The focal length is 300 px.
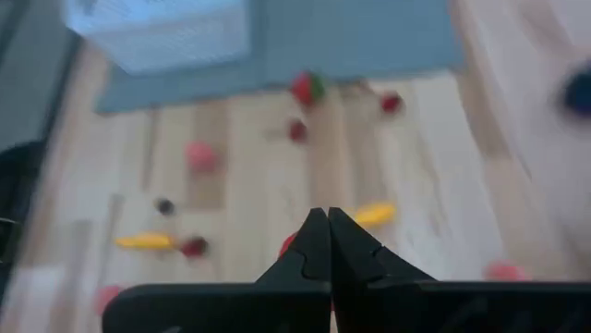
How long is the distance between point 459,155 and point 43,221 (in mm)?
456

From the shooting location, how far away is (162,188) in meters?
0.33

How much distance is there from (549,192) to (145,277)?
39.7 centimetres

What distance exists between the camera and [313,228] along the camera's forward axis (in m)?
0.09

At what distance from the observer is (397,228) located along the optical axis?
28.2 centimetres

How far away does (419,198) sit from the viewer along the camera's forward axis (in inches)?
11.42

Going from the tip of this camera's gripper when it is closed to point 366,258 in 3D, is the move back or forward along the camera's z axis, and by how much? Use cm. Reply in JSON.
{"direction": "back", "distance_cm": 4.2}

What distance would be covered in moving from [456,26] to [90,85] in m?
0.48

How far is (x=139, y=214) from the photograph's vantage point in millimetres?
321

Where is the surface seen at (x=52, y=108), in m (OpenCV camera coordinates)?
(-0.326, -0.079, 0.394)

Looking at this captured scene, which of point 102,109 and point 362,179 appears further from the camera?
point 102,109

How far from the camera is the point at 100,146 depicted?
0.36 meters

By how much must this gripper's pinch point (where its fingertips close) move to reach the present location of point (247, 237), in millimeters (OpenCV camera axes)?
(-59, 50, 188)

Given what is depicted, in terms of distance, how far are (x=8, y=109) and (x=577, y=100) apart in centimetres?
68.0

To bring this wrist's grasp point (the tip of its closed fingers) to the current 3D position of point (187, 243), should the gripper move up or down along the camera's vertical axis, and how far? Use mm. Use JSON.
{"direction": "down", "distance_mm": 55}

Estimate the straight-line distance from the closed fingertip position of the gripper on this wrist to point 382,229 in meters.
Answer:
0.19

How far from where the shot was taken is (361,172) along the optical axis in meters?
0.31

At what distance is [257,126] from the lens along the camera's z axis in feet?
1.13

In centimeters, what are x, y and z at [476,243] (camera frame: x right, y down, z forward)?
(16.2, 6.8, 26.9)

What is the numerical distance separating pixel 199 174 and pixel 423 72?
0.28 metres

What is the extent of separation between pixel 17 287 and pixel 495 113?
0.53 metres

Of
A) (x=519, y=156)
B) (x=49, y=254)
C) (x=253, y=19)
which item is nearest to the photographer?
(x=519, y=156)

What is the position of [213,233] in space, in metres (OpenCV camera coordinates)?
(-0.084, 0.066, 0.303)

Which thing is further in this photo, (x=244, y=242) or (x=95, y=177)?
(x=95, y=177)

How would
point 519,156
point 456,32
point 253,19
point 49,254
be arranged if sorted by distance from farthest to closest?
point 253,19, point 456,32, point 49,254, point 519,156

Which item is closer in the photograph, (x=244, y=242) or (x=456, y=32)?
(x=244, y=242)

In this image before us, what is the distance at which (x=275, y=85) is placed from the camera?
0.36 metres
